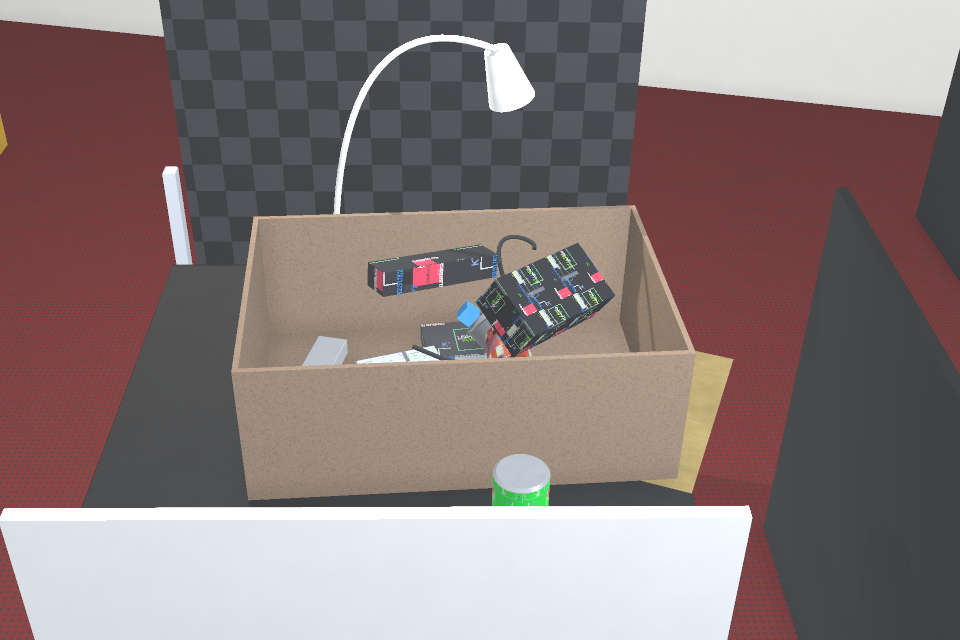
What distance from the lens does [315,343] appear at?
1833 millimetres

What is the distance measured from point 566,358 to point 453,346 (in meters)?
0.370

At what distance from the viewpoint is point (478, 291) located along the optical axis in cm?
189.1

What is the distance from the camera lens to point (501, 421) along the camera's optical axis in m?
1.542

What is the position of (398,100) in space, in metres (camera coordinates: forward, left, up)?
(2.141, 0.152, 0.408)

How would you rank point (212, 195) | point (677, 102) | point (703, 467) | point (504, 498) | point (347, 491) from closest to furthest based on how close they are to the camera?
point (504, 498) → point (347, 491) → point (212, 195) → point (703, 467) → point (677, 102)

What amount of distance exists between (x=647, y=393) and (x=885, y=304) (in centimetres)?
50.5

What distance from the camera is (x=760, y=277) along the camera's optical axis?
334.3cm

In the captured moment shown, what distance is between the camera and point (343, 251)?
1.825 meters

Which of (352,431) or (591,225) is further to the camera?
(591,225)

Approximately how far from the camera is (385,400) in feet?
4.934

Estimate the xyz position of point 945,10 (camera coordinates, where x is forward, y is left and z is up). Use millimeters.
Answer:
(4078, -1649, 1096)

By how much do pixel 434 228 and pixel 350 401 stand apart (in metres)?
0.415

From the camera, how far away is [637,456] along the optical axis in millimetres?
1600

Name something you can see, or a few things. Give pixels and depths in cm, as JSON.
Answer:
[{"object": "box", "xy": [544, 298], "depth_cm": 161.2}]

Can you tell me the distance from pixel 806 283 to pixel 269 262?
6.450 ft

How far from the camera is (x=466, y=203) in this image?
226.8 cm

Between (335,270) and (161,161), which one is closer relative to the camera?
(335,270)
